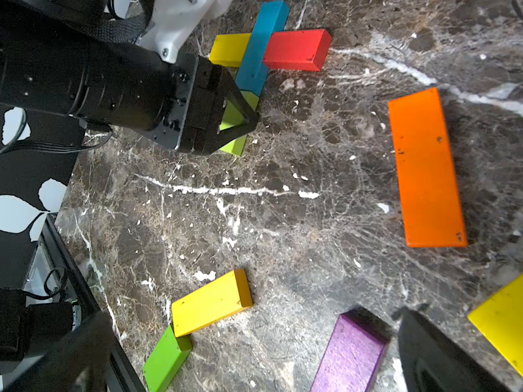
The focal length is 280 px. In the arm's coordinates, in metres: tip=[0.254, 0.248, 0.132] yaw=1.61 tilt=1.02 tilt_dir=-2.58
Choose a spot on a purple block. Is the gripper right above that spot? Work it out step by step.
Purple block: pixel (355, 346)
Where the gripper would land: (371, 306)
Error right in the image ≈ -0.008 m
Error up in the image ≈ -0.020 m
Image right, in the arm's axes = (cos(yaw), sin(yaw)) = (cos(1.61), sin(1.61)) = (-0.039, 0.999)
Image up, in the arm's axes = (-sin(yaw), cos(yaw)) = (-0.999, -0.039)
Move = error right × image right + error up × image up = -0.008 × (-0.039, 0.999) + (-0.020) × (-0.999, -0.039) = (0.020, -0.007) m
Target = tip + move = (0.254, 0.248) + (0.020, -0.007) = (0.274, 0.241) m
Length of the move = √(0.020² + (-0.007)²) = 0.021 m
Lined up (within 0.02 m)? 0.021 ≥ 0.02, so no
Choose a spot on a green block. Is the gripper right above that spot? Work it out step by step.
Green block: pixel (173, 348)
Where the gripper would land: (371, 306)
Error right in the image ≈ -0.186 m
Error up in the image ≈ -0.043 m
Image right, in the arm's axes = (cos(yaw), sin(yaw)) = (cos(1.61), sin(1.61)) = (-0.039, 0.999)
Image up, in the arm's axes = (-sin(yaw), cos(yaw)) = (-0.999, -0.039)
Move = error right × image right + error up × image up = -0.186 × (-0.039, 0.999) + (-0.043) × (-0.999, -0.039) = (0.050, -0.184) m
Target = tip + move = (0.254, 0.248) + (0.050, -0.184) = (0.304, 0.064) m
Length of the move = √(0.050² + (-0.184)²) = 0.191 m
Lined up (within 0.02 m)? 0.191 ≥ 0.02, so no
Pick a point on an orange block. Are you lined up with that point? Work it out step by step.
Orange block: pixel (426, 169)
Where the gripper would land: (371, 306)
Error right in the image ≈ 0.048 m
Error up in the image ≈ 0.072 m
Image right, in the arm's axes = (cos(yaw), sin(yaw)) = (cos(1.61), sin(1.61)) = (-0.039, 0.999)
Image up, in the arm's axes = (-sin(yaw), cos(yaw)) = (-0.999, -0.039)
Move = error right × image right + error up × image up = 0.048 × (-0.039, 0.999) + 0.072 × (-0.999, -0.039) = (-0.074, 0.045) m
Target = tip + move = (0.254, 0.248) + (-0.074, 0.045) = (0.180, 0.293) m
Length of the move = √((-0.074)² + 0.045²) = 0.087 m
Lined up (within 0.02 m)? 0.087 ≥ 0.02, so no
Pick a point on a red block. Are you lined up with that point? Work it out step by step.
Red block: pixel (296, 48)
Where the gripper would land: (371, 306)
Error right in the image ≈ -0.029 m
Error up in the image ≈ 0.196 m
Image right, in the arm's axes = (cos(yaw), sin(yaw)) = (cos(1.61), sin(1.61)) = (-0.039, 0.999)
Image up, in the arm's axes = (-sin(yaw), cos(yaw)) = (-0.999, -0.039)
Move = error right × image right + error up × image up = -0.029 × (-0.039, 0.999) + 0.196 × (-0.999, -0.039) = (-0.195, -0.037) m
Target = tip + move = (0.254, 0.248) + (-0.195, -0.037) = (0.059, 0.211) m
Length of the move = √((-0.195)² + (-0.037)²) = 0.198 m
Lined up (within 0.02 m)? 0.198 ≥ 0.02, so no
